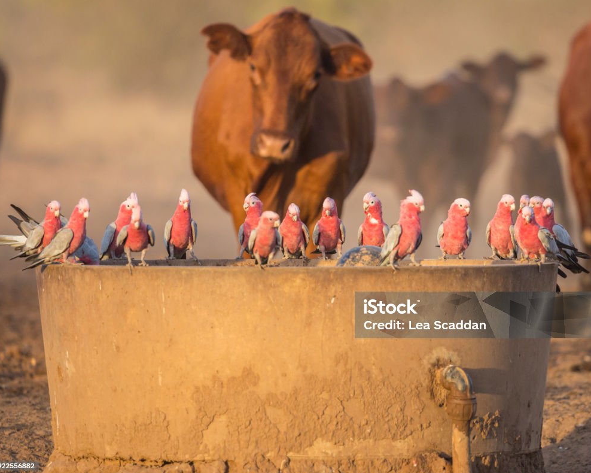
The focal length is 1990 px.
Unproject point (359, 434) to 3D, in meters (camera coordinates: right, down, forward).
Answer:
(0.24, 0.75, 7.54)

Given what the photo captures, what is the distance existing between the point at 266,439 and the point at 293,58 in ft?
19.2

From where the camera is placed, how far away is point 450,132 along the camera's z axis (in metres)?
34.7

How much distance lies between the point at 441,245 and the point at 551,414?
2481 millimetres

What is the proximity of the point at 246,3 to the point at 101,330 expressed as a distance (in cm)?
6761

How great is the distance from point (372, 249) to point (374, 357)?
3.42 feet

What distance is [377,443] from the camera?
24.8 ft

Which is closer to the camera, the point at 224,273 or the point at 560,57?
the point at 224,273

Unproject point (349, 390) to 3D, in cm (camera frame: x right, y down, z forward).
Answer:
(20, 58, 750)

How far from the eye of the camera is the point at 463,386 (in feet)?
24.3

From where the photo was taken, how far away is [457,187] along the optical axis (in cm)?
3412

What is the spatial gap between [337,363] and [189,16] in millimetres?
65668

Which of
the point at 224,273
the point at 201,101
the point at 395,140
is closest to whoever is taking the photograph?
the point at 224,273

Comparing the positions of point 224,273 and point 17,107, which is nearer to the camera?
point 224,273

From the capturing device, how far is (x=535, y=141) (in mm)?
35030

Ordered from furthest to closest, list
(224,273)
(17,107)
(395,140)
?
1. (17,107)
2. (395,140)
3. (224,273)

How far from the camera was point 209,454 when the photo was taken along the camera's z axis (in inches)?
298

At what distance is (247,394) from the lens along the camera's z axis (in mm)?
7505

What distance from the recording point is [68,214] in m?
45.2

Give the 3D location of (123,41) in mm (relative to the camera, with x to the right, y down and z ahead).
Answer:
(-5733, -6511, 66300)

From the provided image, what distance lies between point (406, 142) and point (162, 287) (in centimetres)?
2718

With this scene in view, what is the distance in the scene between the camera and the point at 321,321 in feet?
24.5

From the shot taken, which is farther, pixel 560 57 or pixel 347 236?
pixel 560 57
